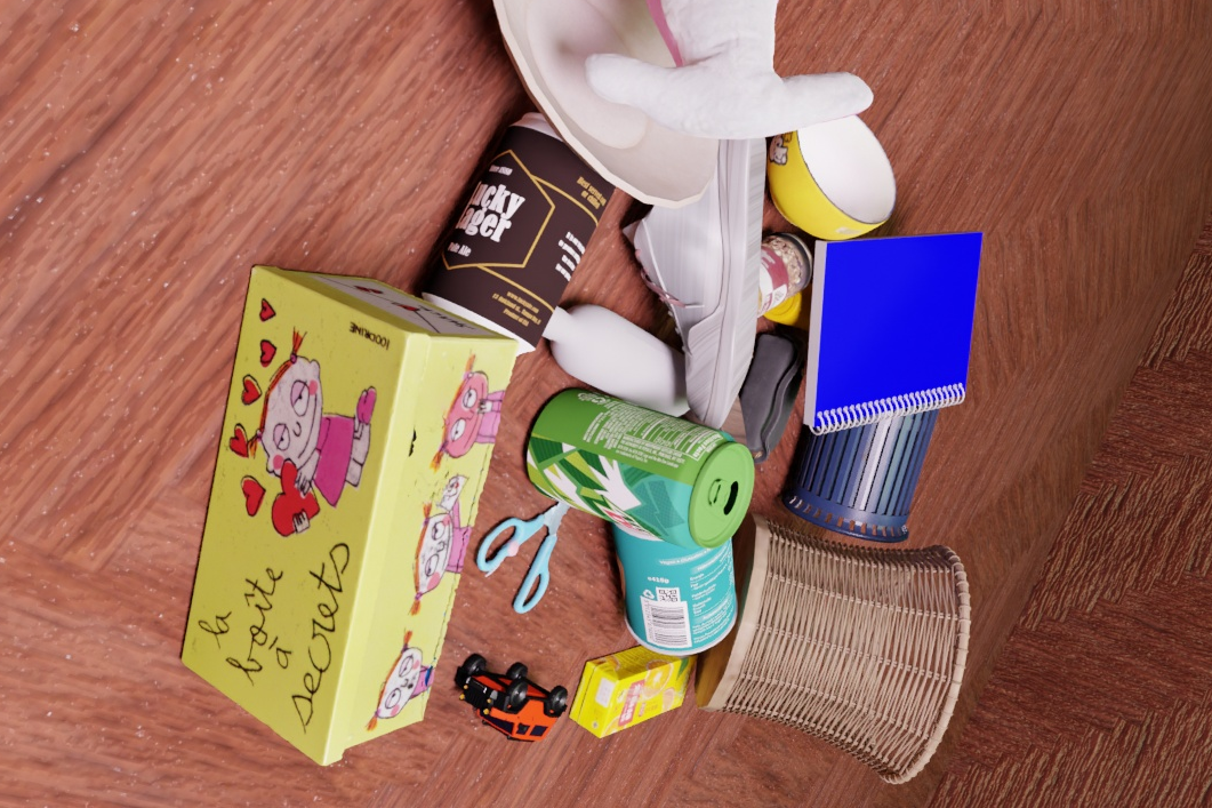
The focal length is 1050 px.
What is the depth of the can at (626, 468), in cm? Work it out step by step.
Edges: (527, 436), (749, 506)
Physical size ≈ 16.1 cm
Apparent size = sqrt((749 - 527)^2 + (506 - 436)^2) = 233 px
Depth = focal length * physical size / apparent size = 1050 * 16.1 / 233 = 72.6 cm
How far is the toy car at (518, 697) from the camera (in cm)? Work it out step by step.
Edges: (458, 667), (554, 723)
Physical size ≈ 8.4 cm
Apparent size = sqrt((554 - 458)^2 + (723 - 667)^2) = 111 px
Depth = focal length * physical size / apparent size = 1050 * 8.4 / 111 = 79.5 cm
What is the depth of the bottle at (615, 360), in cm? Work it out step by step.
Edges: (542, 334), (689, 407)
Physical size ≈ 11.6 cm
Apparent size = sqrt((689 - 542)^2 + (407 - 334)^2) = 164 px
Depth = focal length * physical size / apparent size = 1050 * 11.6 / 164 = 74.3 cm
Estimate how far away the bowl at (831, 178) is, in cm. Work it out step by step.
Edges: (767, 178), (895, 179)
Physical size ≈ 10.7 cm
Apparent size = sqrt((895 - 767)^2 + (179 - 178)^2) = 128 px
Depth = focal length * physical size / apparent size = 1050 * 10.7 / 128 = 87.8 cm
